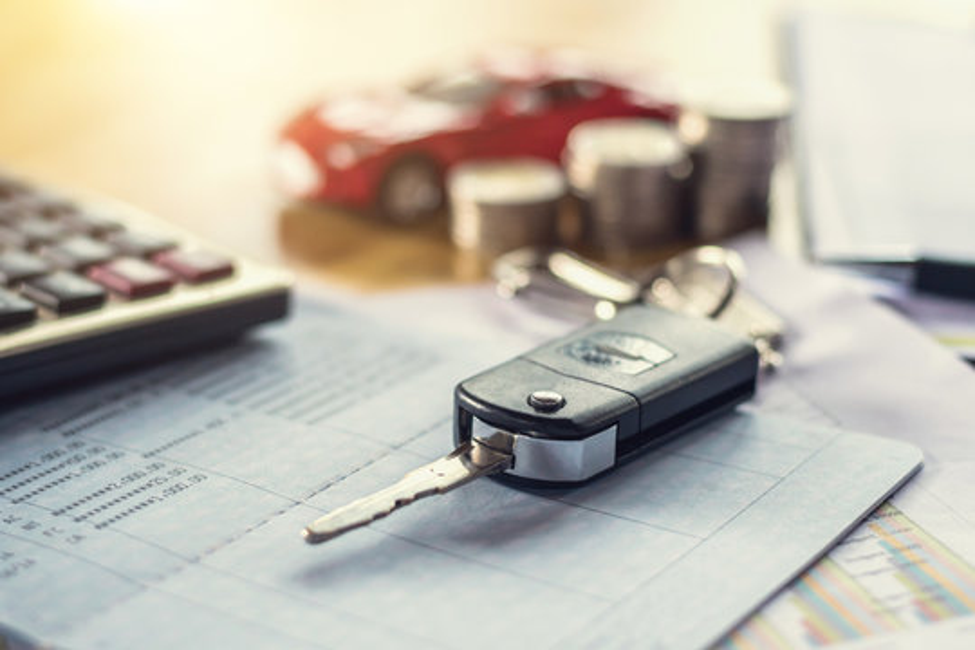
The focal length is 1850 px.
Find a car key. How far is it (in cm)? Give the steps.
Position in the image: (575, 407)
Endpoints: (304, 533), (744, 338)
Apparent span = sqrt((744 - 304)**2 + (533 - 338)**2) = 481 px
True span ~ 8.6 cm
Depth = focal length * true span / apparent span = 1850 * 8.6 / 481 = 33.1 cm
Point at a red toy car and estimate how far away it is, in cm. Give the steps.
Position in the image: (446, 130)
Endpoints: (277, 170), (674, 105)
Apparent span = sqrt((674 - 277)**2 + (170 - 105)**2) = 402 px
True span ~ 11.0 cm
Depth = focal length * true span / apparent span = 1850 * 11.0 / 402 = 50.6 cm
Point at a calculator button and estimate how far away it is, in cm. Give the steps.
Position in the image: (132, 278)
Endpoints: (89, 271), (174, 282)
Apparent span = sqrt((174 - 89)**2 + (282 - 271)**2) = 86 px
True span ~ 1.8 cm
Depth = focal length * true span / apparent span = 1850 * 1.8 / 86 = 38.7 cm
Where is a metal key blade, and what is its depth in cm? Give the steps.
Position in the image: (417, 486)
Endpoints: (304, 537), (513, 443)
Apparent span = sqrt((513 - 304)**2 + (537 - 443)**2) = 229 px
True span ~ 3.9 cm
Depth = focal length * true span / apparent span = 1850 * 3.9 / 229 = 31.5 cm
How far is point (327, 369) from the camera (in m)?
0.379
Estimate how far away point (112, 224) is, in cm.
40.7
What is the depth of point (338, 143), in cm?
49.1
